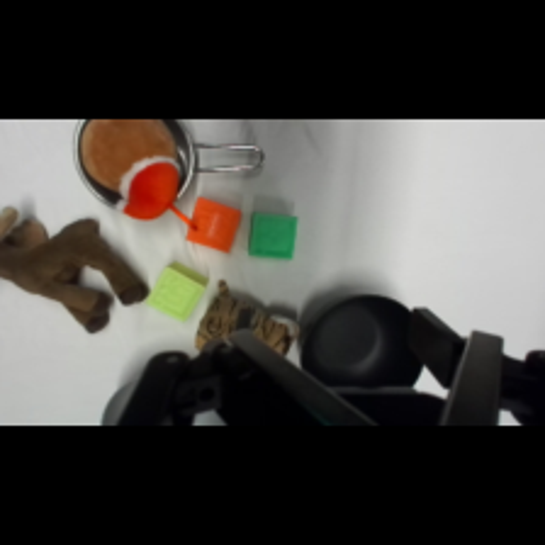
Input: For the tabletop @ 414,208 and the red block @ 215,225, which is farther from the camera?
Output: the tabletop
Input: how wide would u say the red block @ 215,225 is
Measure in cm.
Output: 5.2 cm
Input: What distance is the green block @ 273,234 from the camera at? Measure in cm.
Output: 38.2 cm
